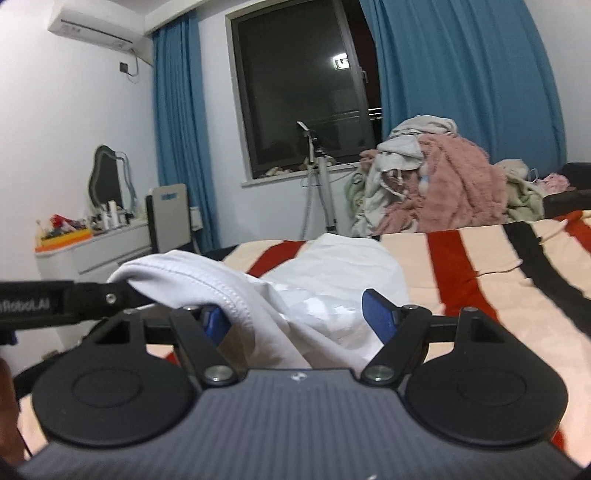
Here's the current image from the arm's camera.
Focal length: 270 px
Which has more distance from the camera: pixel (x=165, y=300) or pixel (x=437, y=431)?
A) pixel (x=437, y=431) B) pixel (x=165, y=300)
B) pixel (x=165, y=300)
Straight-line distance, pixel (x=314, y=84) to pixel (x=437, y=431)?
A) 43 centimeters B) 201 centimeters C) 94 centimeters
B) 201 centimeters
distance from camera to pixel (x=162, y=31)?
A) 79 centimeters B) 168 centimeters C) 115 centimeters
B) 168 centimeters
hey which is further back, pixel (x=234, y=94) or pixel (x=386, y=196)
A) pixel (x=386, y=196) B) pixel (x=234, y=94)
B) pixel (x=234, y=94)
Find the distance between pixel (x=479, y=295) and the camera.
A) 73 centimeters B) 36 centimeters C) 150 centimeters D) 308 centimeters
B) 36 centimeters
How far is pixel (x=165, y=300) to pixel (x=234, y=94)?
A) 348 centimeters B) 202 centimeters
B) 202 centimeters
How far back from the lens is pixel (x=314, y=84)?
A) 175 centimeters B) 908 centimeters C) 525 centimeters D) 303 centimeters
A) 175 centimeters
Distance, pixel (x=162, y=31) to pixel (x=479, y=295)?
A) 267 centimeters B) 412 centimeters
A) 267 centimeters
